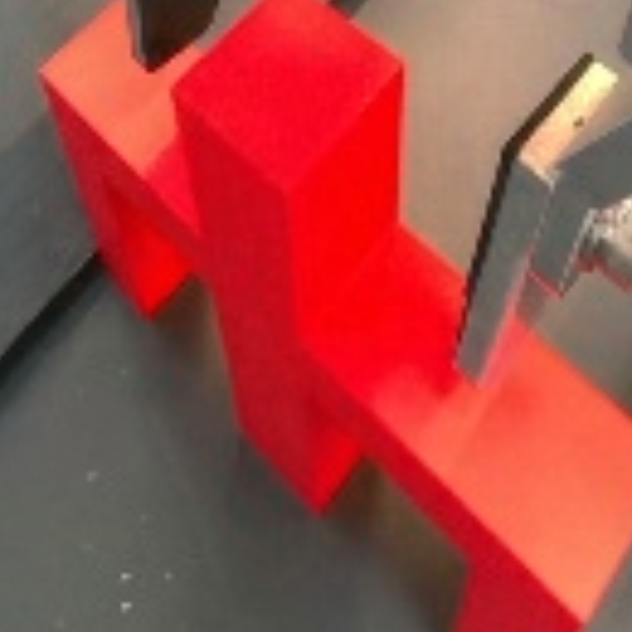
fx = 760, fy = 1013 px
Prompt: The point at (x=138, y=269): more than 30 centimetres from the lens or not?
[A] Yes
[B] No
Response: [B] No

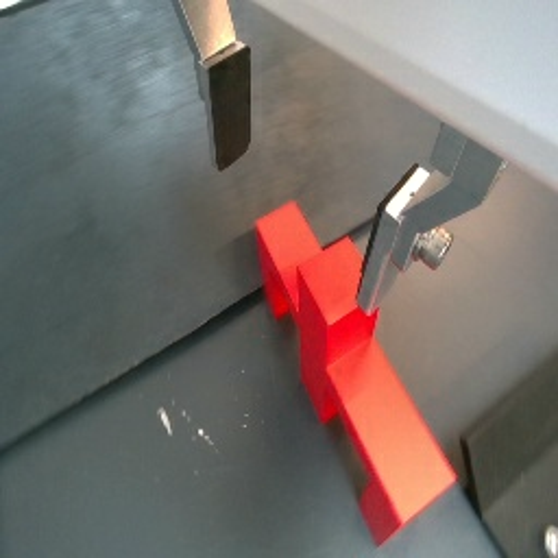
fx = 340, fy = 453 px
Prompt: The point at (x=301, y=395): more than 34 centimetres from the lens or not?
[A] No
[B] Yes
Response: [A] No

